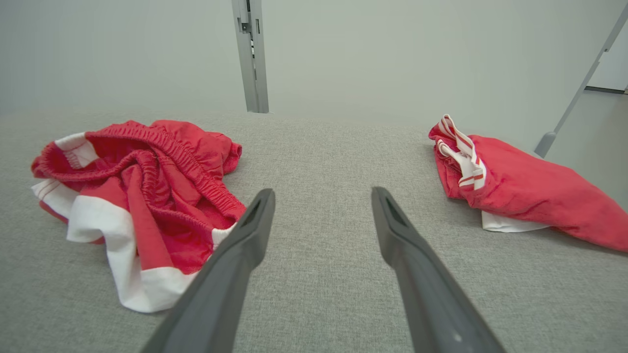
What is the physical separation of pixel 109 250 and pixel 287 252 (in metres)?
0.12

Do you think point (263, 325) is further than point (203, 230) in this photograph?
No

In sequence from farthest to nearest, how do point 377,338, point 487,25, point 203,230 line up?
point 487,25
point 203,230
point 377,338

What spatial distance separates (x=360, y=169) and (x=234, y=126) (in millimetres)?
216

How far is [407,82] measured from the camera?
71.6 centimetres

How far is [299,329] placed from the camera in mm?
160

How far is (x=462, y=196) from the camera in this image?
236 mm

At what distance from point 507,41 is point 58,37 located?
4.307ft

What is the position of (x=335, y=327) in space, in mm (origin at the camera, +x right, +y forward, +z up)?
(15, 161, -102)

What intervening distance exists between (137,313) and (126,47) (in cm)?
84.5

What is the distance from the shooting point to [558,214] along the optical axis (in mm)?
210

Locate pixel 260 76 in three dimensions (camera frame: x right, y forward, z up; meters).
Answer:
(-0.160, 0.734, 0.306)

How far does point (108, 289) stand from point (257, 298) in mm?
112

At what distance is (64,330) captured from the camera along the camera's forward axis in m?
0.15

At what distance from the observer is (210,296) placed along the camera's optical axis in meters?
0.06

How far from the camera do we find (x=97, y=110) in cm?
44.7

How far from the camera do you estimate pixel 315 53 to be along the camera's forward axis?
0.69 m

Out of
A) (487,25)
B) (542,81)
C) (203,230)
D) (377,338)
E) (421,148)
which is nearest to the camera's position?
(377,338)

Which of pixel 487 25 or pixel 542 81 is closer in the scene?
pixel 487 25

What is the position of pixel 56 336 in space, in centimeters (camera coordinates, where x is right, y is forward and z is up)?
(-17.3, 15.0, -10.7)

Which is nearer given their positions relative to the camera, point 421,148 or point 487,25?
point 421,148

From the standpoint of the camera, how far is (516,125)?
76.9cm

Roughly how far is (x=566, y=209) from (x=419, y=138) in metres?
0.20
